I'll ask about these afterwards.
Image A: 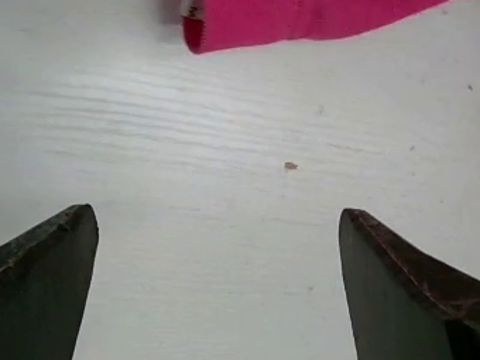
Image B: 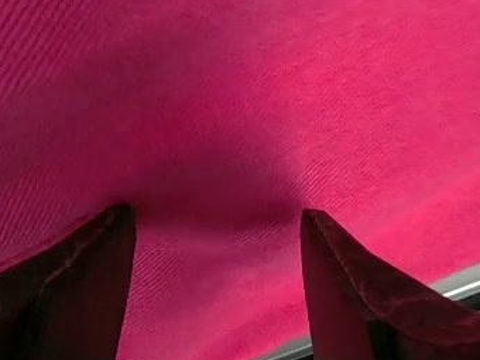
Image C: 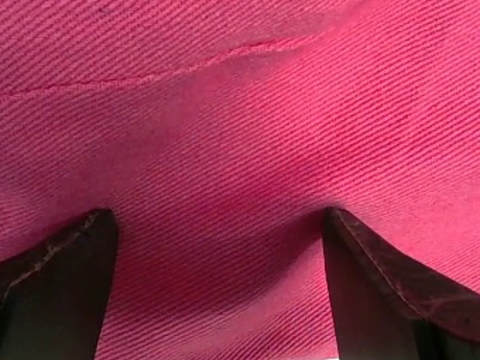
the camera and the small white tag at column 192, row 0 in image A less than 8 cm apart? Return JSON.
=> {"result": false}
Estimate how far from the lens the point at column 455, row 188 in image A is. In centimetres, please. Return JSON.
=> {"result_cm": 31.1}
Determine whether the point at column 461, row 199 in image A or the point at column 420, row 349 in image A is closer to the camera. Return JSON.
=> {"result": "point at column 420, row 349 in image A"}
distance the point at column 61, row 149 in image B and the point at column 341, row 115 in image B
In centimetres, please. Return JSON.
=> {"result_cm": 7.2}
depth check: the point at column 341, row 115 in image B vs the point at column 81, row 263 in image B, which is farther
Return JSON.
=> {"result": "point at column 341, row 115 in image B"}
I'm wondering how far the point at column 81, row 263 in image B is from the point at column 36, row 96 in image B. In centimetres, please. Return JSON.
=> {"result_cm": 4.0}
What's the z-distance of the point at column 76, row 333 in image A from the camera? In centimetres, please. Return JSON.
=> {"result_cm": 13.6}
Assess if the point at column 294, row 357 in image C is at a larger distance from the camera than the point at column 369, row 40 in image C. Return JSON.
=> {"result": true}
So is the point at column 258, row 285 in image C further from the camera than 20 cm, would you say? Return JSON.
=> {"result": false}
